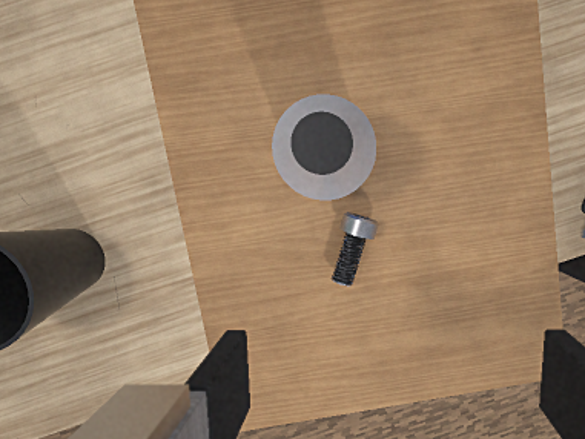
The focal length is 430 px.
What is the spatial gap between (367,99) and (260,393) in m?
0.28

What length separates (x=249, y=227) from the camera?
1.248 feet

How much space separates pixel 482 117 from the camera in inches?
13.70

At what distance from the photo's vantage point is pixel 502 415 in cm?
122.7

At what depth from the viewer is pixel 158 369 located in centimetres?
40.6

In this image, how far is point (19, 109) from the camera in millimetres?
390

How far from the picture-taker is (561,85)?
13.34 inches

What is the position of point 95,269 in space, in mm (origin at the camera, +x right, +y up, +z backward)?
(-156, -42, -380)

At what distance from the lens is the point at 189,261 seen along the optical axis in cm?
39.1

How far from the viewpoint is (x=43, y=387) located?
418mm

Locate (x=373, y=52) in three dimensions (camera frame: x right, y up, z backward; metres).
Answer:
(0.070, 0.137, -0.352)
